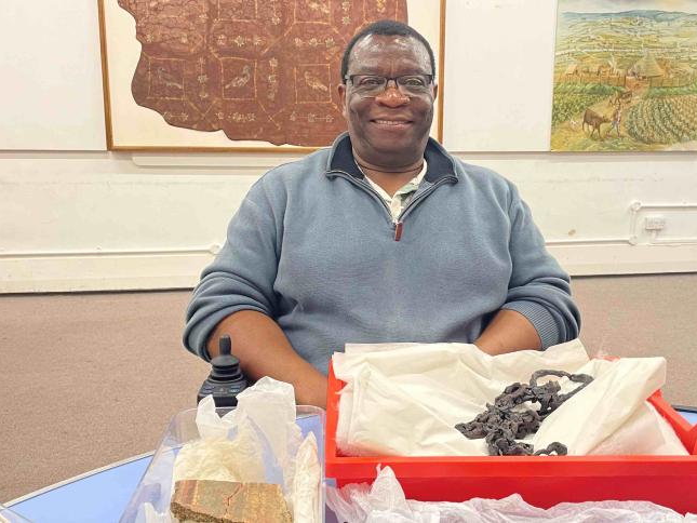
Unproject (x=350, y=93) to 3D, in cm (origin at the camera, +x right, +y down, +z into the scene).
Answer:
(0, -34, 143)

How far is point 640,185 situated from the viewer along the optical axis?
440 centimetres

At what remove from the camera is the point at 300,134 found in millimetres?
3980

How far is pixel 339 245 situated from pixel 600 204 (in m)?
3.44

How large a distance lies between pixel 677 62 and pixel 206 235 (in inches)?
118

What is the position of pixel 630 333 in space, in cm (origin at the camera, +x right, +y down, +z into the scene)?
(135, 34, 335)

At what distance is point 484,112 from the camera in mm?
4126

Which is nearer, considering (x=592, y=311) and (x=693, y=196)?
(x=592, y=311)

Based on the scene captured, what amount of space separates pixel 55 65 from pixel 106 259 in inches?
41.9

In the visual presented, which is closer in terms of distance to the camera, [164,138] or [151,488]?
[151,488]

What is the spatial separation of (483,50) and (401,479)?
3.76m

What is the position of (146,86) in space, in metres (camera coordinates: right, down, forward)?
(-1.07, -0.93, 3.83)

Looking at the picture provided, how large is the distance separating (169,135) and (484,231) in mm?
2841

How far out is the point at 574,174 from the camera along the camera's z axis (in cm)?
431

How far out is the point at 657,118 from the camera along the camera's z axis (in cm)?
430

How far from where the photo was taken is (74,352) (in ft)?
10.3

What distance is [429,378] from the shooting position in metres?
0.93

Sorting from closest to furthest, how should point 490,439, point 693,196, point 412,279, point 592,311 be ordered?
1. point 490,439
2. point 412,279
3. point 592,311
4. point 693,196

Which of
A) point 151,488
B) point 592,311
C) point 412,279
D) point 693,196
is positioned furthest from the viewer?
point 693,196

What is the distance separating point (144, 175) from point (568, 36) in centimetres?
257

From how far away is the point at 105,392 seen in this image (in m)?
2.73

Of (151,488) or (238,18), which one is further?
(238,18)

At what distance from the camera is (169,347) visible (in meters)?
3.21
